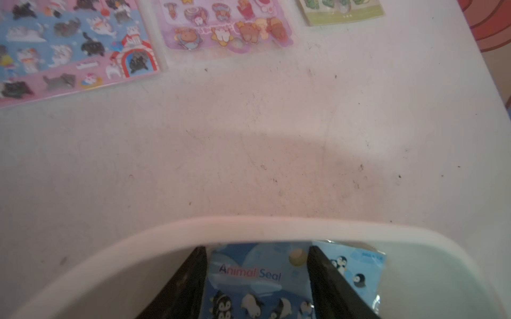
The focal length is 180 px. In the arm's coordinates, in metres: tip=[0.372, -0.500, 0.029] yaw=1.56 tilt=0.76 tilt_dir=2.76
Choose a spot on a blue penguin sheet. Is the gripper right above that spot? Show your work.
Blue penguin sheet: pixel (281, 294)
Going straight down, the gripper lands at: (255, 257)
Error right in the picture ≈ 0.014 m
Error up in the picture ≈ -0.019 m
Picture right, in the arm's axes = (cos(yaw), sin(yaw)) = (cos(1.56), sin(1.56)) = (0.011, 1.000)
Picture up, in the arm's axes = (-sin(yaw), cos(yaw)) = (-1.000, 0.011)
Move = error right · picture right + error up · picture up = 0.014 · (0.011, 1.000) + (-0.019) · (-1.000, 0.011) = (0.019, 0.014) m
New position = tip + move = (0.372, -0.500) + (0.019, 0.014) = (0.391, -0.486) m
Length of the move = √(0.019² + 0.014²) = 0.024 m
Lined up (within 0.02 m)? 0.024 ≥ 0.02, so no
